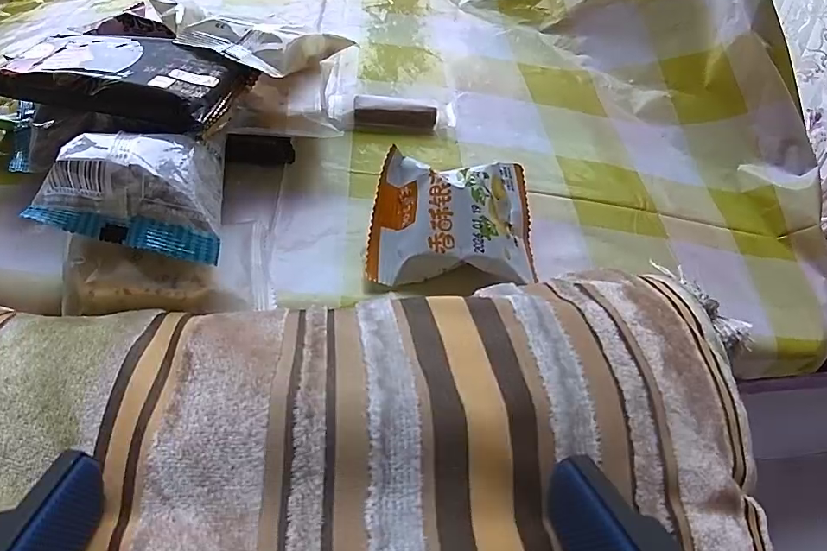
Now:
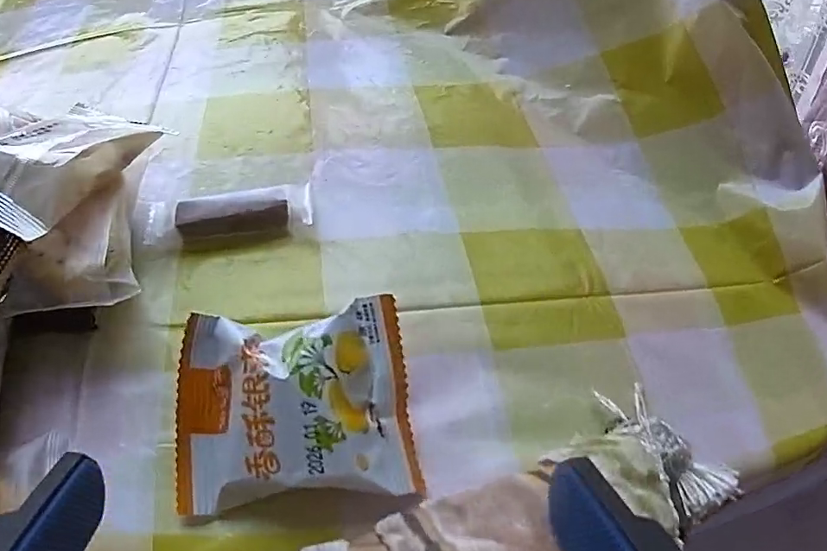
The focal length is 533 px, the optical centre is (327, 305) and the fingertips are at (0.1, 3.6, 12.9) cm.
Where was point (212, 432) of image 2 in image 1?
[395, 228]
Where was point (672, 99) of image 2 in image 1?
[709, 100]
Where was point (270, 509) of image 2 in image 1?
[434, 285]
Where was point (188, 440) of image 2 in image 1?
[379, 230]
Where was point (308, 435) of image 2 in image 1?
[475, 226]
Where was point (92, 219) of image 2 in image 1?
[301, 85]
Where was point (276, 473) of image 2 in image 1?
[452, 248]
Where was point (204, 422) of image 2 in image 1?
[391, 220]
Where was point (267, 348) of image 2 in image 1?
[444, 173]
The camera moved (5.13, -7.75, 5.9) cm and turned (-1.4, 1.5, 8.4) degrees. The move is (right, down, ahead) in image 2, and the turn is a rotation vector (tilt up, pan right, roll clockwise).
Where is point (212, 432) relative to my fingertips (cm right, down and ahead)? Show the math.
Match in image 1: (395, 228)
Lens distortion: small
Corrected for the turn = (395, 228) rotated by (1.4, -1.5, -8.4) degrees = (368, 207)
Shift in y = 207 - 432 = -225 px
Pixels from centre = 207 - 305 = -98 px
Depth = (focal length * move down - pixels from centre * move ahead) / shift = (533 * (-7.75) - (-98) * 5.9) / (-225) = (-4130.75 - (-578.2)) / (-225) = -3552.55 / (-225) = 15.8 cm
Right of the camera ~ -3.6 cm
Down from the camera ~ 3.9 cm
Offset = (right, down, depth) - fingertips = (-3.6, 3.9, 15.8) - (0.1, 3.6, 12.9) = (-3.7, 0.3, 2.9) cm
Between the fingers? no
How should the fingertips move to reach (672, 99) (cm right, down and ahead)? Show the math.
Match in image 1: (709, 100)
Lens distortion: too large to triangulate
Depth by eye ~ 22.6 cm
Right of the camera ~ 18.5 cm
Down from the camera ~ -11.1 cm
Offset = (right, down, depth) - fingertips = (18.5, -11.1, 22.6) - (0.1, 3.6, 12.9) = (18.4, -14.7, 9.7) cm
Between the fingers? no
